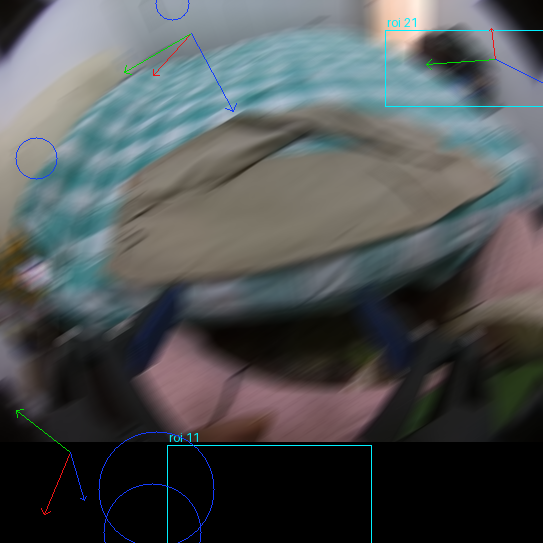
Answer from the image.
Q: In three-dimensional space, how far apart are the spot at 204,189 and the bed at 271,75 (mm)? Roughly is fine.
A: 605
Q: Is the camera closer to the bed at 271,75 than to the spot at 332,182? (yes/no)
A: No.
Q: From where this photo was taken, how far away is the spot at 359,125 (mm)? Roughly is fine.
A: 409
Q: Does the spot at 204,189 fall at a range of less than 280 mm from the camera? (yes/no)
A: No.
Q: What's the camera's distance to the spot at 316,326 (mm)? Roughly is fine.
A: 673
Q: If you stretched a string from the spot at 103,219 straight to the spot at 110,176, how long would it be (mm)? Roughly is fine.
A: 184
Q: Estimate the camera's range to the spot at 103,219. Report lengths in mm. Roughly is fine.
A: 457
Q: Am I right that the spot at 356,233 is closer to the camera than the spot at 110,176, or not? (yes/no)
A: Yes.
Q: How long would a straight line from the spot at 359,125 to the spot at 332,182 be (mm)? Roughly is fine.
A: 178
